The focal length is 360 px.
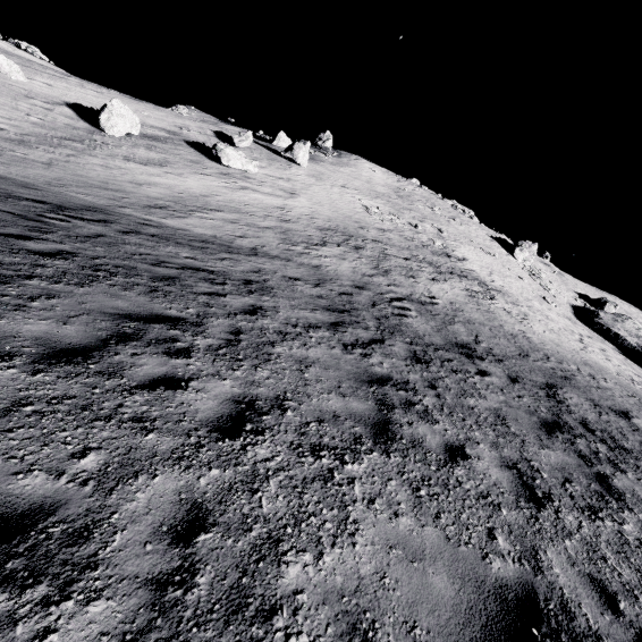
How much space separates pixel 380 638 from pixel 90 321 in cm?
505

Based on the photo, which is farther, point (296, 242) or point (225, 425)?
point (296, 242)

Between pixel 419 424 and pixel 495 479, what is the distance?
4.02 feet

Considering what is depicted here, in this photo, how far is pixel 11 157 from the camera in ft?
48.6

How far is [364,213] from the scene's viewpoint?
33205 millimetres

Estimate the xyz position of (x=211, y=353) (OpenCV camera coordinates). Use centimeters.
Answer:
(-169, 49, 556)

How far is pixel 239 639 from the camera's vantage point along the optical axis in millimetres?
2237

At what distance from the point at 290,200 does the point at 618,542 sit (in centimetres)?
2528

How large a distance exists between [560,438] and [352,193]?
112ft

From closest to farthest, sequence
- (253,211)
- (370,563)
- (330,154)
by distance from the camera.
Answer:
(370,563)
(253,211)
(330,154)

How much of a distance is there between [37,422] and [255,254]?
11321mm

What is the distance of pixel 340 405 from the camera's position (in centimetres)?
547

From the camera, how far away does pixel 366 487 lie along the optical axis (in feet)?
13.0

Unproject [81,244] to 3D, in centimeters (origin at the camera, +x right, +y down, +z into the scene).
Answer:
(-561, -180, 830)

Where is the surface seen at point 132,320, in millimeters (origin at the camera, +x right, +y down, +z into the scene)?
(-2978, -17, 5641)

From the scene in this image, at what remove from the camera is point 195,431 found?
3.79m

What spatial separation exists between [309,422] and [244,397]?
90 centimetres

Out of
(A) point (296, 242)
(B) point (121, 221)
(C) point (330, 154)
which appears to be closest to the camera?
(B) point (121, 221)

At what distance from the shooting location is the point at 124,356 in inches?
182

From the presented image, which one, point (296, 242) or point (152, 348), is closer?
point (152, 348)

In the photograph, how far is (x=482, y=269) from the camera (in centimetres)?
3556

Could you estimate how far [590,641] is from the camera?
3.18m

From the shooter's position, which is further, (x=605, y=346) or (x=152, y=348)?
(x=605, y=346)
